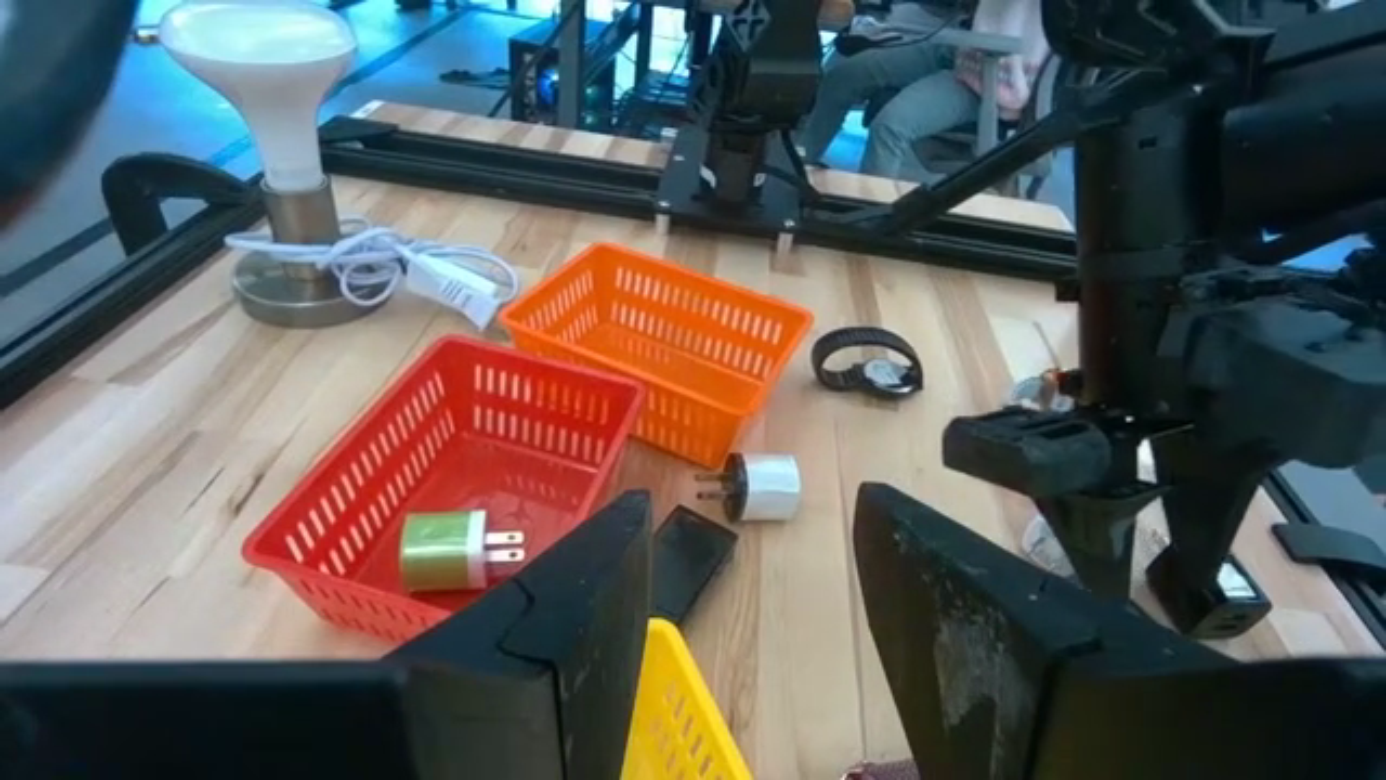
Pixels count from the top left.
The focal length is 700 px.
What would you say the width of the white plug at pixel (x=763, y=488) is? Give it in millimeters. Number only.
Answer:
34
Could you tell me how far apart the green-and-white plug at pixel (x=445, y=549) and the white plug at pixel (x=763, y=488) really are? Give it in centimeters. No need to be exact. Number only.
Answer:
15
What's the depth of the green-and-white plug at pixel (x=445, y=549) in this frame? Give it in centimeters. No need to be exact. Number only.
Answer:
30
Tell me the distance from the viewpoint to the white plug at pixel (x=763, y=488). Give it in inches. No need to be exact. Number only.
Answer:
14
